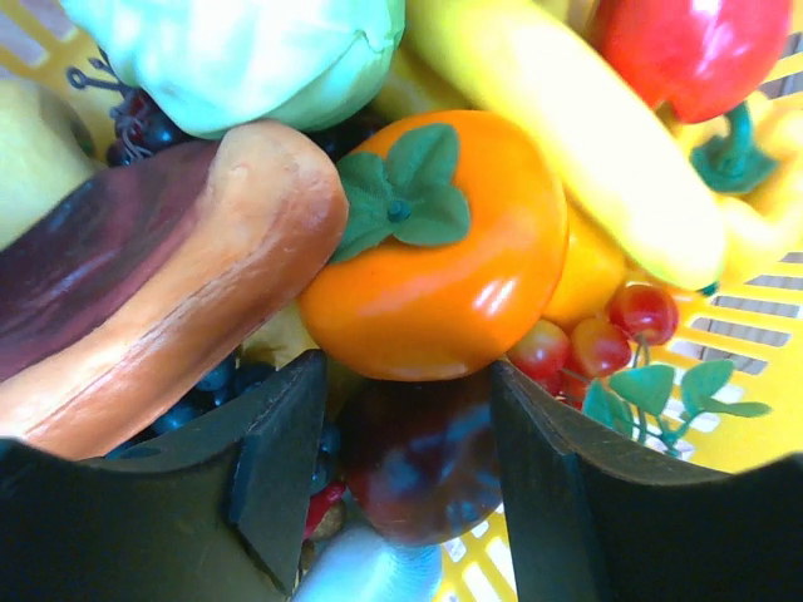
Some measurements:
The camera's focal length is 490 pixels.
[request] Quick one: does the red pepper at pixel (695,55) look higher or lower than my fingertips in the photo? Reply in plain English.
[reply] In the photo, the red pepper at pixel (695,55) appears higher than the fingertips.
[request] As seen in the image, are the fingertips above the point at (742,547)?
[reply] Yes.
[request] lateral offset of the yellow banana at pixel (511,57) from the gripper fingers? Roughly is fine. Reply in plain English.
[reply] In the left-right direction, the yellow banana at pixel (511,57) is displaced from the claw by 0.03 m right.
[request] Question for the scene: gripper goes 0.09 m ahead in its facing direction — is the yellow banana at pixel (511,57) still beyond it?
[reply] No
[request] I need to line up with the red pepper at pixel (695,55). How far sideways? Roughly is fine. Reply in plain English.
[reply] The lateral shift required before the jaws line up with the red pepper at pixel (695,55) is 0.08 m right.
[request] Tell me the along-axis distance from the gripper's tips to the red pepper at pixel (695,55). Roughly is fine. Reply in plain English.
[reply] The red pepper at pixel (695,55) lies ahead of the gripper tips, along the gripper axis, by 0.07 m.
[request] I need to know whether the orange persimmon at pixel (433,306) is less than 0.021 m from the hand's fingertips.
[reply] No
